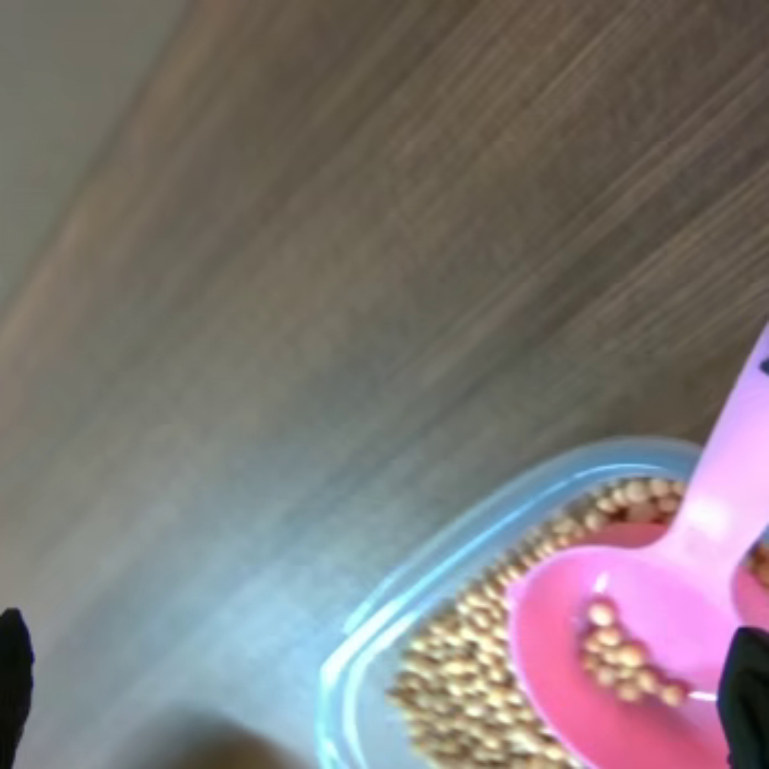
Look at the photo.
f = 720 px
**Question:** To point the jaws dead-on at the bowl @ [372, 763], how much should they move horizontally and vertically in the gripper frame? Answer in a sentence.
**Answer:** The alignment correction needed for the bowl @ [372, 763] in the gripper's frame is 2 millimeters left and 134 millimeters down.

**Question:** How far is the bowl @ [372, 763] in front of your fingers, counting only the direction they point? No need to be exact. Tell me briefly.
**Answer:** 90 millimeters forward.

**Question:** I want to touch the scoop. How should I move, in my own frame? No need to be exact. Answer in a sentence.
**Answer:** You'd move 81 millimeters right, 108 millimeters down and 77 millimeters forward.

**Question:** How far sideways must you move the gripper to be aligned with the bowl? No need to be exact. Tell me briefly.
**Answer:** For the bowl: 2 millimeters left.

